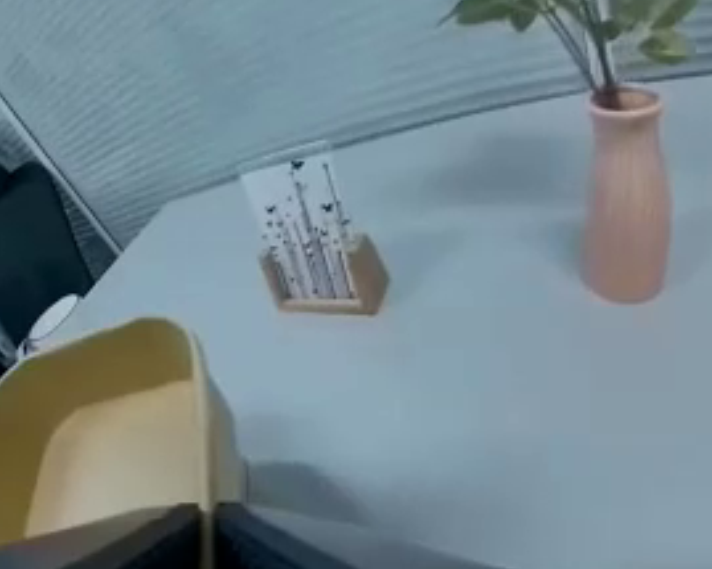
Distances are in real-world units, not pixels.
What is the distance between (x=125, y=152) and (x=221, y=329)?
591 millimetres

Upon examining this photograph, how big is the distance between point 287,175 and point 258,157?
425 mm

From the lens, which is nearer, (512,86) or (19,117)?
(512,86)

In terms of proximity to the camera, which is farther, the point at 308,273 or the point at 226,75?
the point at 226,75

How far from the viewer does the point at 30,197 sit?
794 millimetres

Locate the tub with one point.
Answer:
[56,456]

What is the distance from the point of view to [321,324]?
1.169 feet

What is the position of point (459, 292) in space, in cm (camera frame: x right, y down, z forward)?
(8.3, 0.6, 33.5)

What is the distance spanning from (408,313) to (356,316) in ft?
0.150

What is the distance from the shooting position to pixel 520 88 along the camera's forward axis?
0.540 metres

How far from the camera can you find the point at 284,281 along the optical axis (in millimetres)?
374

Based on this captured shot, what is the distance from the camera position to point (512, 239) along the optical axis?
0.362 metres

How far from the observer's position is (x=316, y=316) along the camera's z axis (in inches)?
14.47

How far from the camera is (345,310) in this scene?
35.5 cm

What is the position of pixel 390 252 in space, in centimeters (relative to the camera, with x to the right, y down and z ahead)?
(3.4, -3.1, 40.2)

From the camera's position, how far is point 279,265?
0.366 metres

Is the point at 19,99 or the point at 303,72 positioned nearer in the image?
the point at 303,72

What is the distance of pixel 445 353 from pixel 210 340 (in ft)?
0.755
